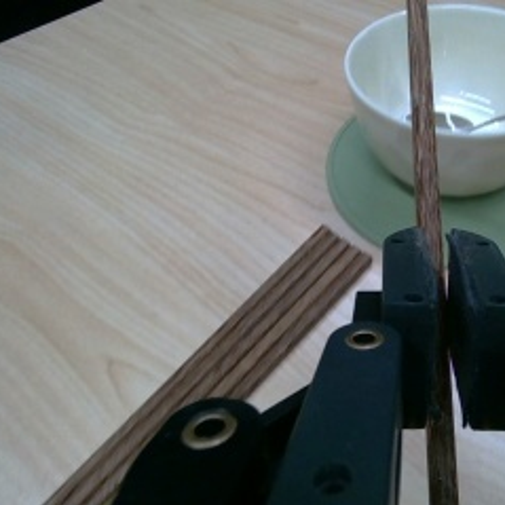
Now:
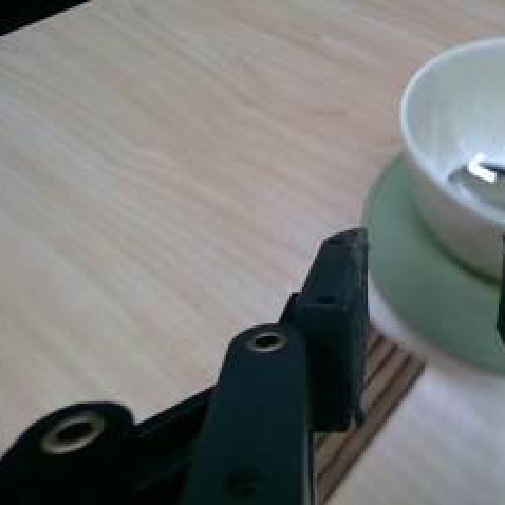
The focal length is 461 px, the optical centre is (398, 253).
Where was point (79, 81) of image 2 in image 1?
[94, 64]
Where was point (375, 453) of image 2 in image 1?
[328, 321]
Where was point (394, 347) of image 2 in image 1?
[346, 247]
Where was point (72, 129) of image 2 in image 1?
[89, 101]
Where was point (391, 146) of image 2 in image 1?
[355, 106]
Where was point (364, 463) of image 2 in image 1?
[319, 328]
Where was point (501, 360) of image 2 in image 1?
hidden
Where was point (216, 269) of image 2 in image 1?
[207, 199]
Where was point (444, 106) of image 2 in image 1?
[389, 62]
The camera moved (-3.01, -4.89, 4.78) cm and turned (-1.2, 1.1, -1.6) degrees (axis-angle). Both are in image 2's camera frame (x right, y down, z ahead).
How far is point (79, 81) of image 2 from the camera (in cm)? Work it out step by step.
Same point in image 1: (94, 64)
Lens distortion: small
With the camera's turn undone = (94, 64) rotated by (1.2, -1.1, 1.6) degrees = (84, 41)
Disparity in y = 41 - 81 = -40 px
Pixels from centre = 41 - 253 = -212 px
Depth = (focal length * move down - pixels from centre * move ahead) / disparity = (461 * (-4.89) - (-212) * 4.78) / (-40) = (-2254.29 - (-1013.36)) / (-40) = -1240.93 / (-40) = 31.0 cm
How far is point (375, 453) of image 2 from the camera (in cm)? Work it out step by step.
Same point in image 1: (328, 321)
Lens distortion: small
With the camera's turn undone = (328, 321) rotated by (1.2, -1.1, 1.6) degrees = (317, 309)
Disparity in y = 309 - 453 = -144 px
Pixels from centre = 309 - 253 = 56 px
Depth = (focal length * move down - pixels from centre * move ahead) / disparity = (461 * (-4.89) - 56 * 4.78) / (-144) = (-2254.29 - 267.68) / (-144) = -2521.97 / (-144) = 17.5 cm
